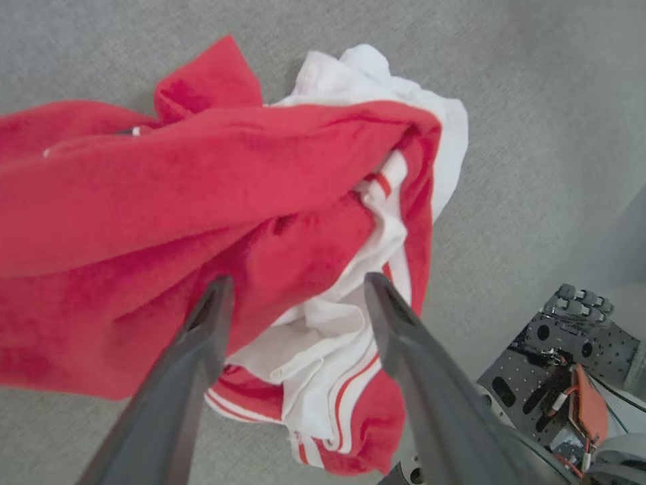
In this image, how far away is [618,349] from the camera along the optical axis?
2.094 feet

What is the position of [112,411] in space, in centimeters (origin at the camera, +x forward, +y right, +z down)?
(16.5, -10.9, 8.8)

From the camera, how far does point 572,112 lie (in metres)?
0.262

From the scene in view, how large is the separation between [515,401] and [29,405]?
584 millimetres

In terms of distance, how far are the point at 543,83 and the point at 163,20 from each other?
10.34 inches

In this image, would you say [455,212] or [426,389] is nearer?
[426,389]

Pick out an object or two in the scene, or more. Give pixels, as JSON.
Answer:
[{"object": "garment", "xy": [129, 201]}]

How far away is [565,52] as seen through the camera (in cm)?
25.4

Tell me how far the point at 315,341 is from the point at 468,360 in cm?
16.6

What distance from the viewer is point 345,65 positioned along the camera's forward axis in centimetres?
17.6

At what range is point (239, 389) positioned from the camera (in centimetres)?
16.2

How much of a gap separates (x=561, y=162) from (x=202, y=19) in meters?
0.274

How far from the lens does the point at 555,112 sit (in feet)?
0.836

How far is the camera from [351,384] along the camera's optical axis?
0.149m

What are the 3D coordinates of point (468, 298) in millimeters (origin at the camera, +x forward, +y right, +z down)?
(241, 102, 40)

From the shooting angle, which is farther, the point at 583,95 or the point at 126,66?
the point at 583,95

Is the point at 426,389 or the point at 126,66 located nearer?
the point at 426,389

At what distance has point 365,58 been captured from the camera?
17.6cm
